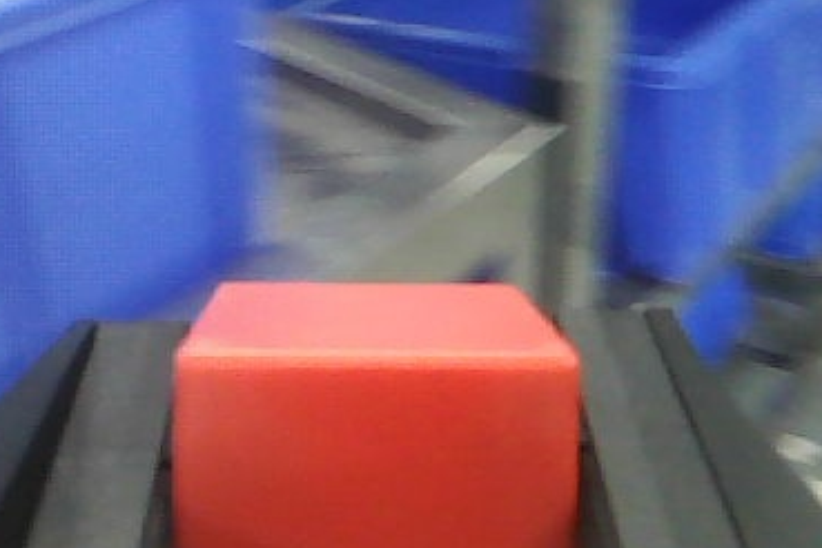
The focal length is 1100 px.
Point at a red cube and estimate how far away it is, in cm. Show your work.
Pixel: (382, 517)
Opposite edges: (172, 488), (578, 488)
Apparent size = 578 − 172 = 406 px
Real size ≈ 3.5 cm
Distance from the camera = focal length × real size ÷ apparent size = 1100 × 3.5 ÷ 406 = 9.5 cm
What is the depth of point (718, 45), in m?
0.751
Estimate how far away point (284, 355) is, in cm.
9.3
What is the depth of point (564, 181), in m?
0.616
